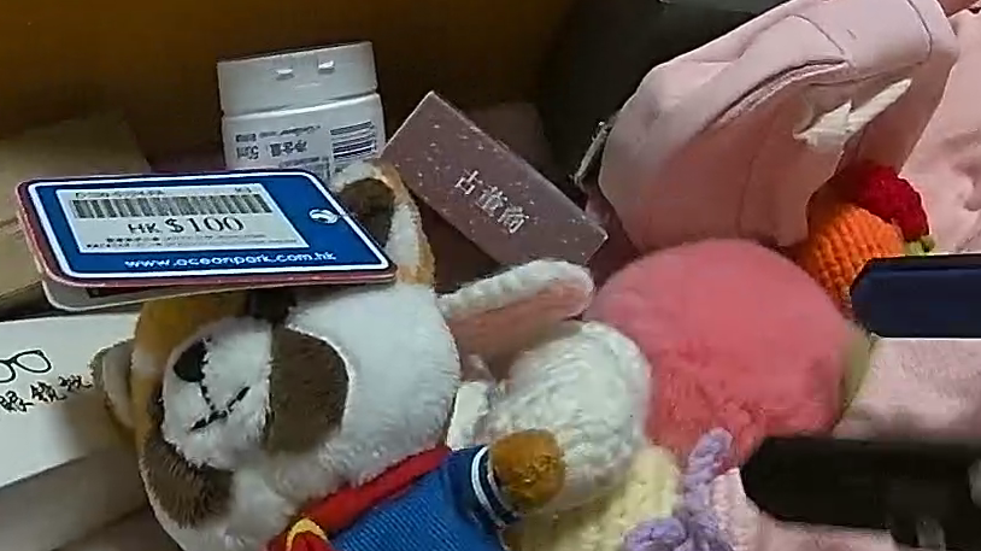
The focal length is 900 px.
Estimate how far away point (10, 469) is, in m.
0.162
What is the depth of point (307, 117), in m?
0.229
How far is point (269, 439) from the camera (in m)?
0.149
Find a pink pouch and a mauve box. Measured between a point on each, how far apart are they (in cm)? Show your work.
Pink pouch: at (783, 107), depth ≈ 21.9 cm
Mauve box: at (494, 180), depth ≈ 21.8 cm
Gap in the image plane ≈ 8.3 cm
Depth gap = 21.9 − 21.8 = 0.1 cm
Straight-line distance = √(gap in the image plane² + depth gap²) = √(8.3² + 0.1²) = 8.3 cm
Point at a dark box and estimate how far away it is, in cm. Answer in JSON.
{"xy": [651, 35], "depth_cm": 23.1}
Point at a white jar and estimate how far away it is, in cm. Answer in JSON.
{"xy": [301, 101], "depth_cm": 22.7}
